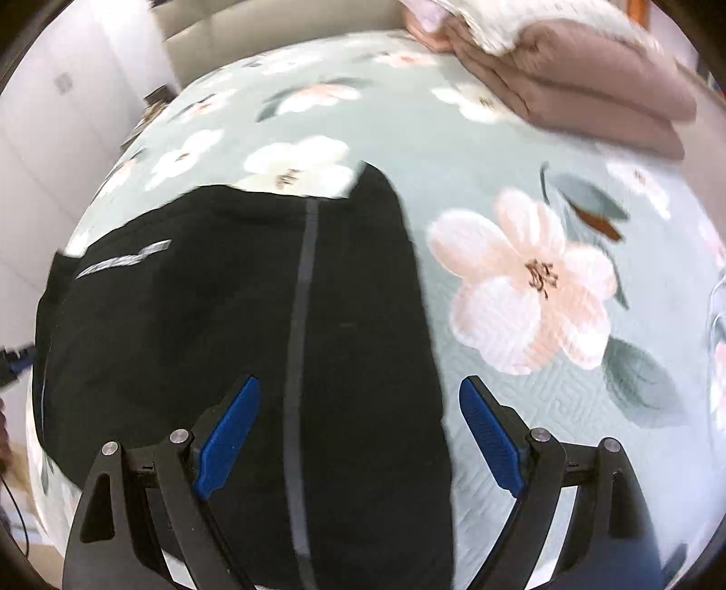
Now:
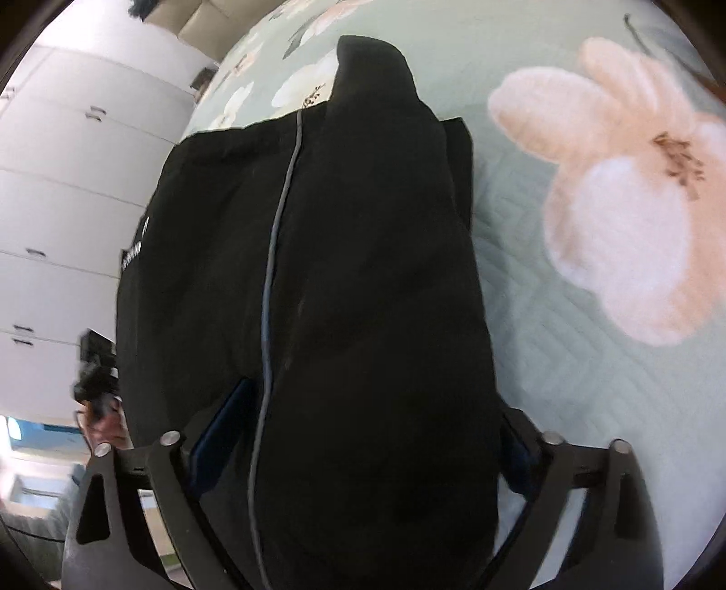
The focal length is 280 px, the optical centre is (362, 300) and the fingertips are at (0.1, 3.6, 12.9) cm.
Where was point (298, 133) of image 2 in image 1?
[309, 220]
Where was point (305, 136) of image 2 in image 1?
[323, 229]
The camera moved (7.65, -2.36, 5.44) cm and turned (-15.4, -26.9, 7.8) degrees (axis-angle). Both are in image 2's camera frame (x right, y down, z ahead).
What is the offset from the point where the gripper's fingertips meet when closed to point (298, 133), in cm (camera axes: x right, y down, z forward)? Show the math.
In image 1: (309, 220)
Lens distortion: large, but it has little effect on this depth
With the camera's turn undone = (309, 220) rotated by (15.4, 26.9, -7.8) degrees = (427, 126)
Disparity in x = 427 - 298 = 129 px
Pixels from centre = 427 - 362 = 65 px
Depth = (focal length * move right - pixels from centre * move ahead) / disparity = (280 * 7.65 - 65 * 5.44) / 129 = (2142 - 353.6) / 129 = 1788.4 / 129 = 13.9 cm
Right of the camera ~ -3.7 cm
Down from the camera ~ -9.7 cm
From the fingertips = (right, down, depth) - fingertips = (-3.7, -9.7, 13.9) - (0.1, 3.6, 12.9) = (-3.8, -13.3, 1.0) cm
If I closed now, would that point be between the fingertips? no
